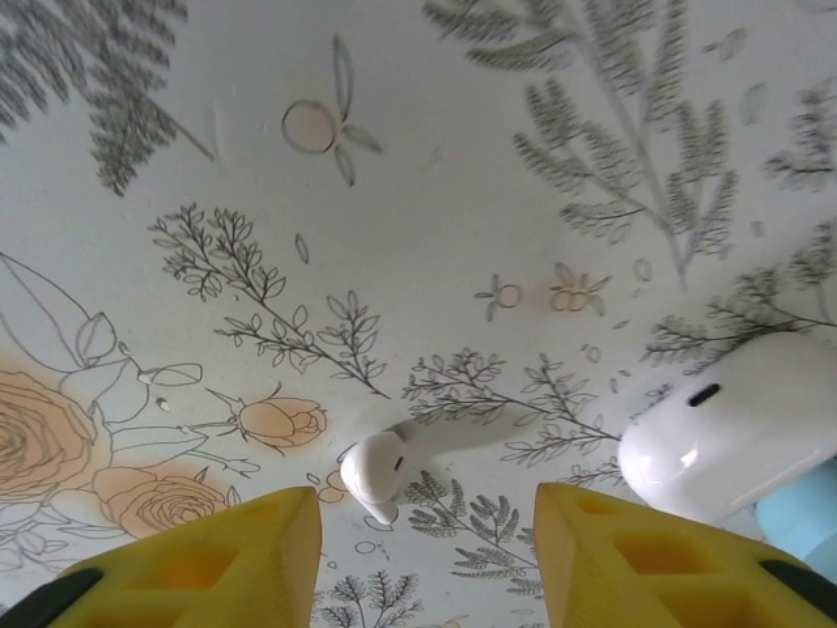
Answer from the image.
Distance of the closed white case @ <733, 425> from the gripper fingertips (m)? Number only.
0.078

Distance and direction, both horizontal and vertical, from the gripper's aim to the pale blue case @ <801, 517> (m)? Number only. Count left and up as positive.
[-0.121, -0.057]

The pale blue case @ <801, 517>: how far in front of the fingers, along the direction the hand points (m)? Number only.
0.049

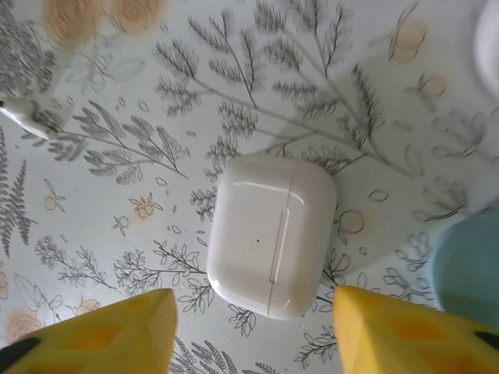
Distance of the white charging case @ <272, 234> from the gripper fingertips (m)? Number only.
0.023

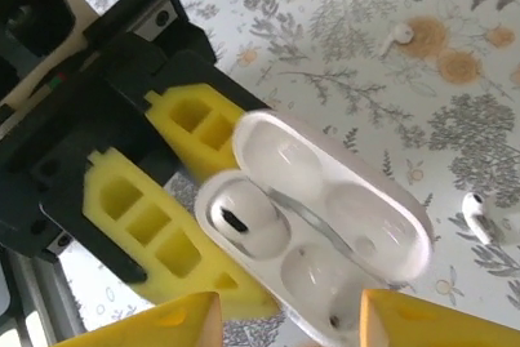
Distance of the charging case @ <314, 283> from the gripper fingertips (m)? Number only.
0.035

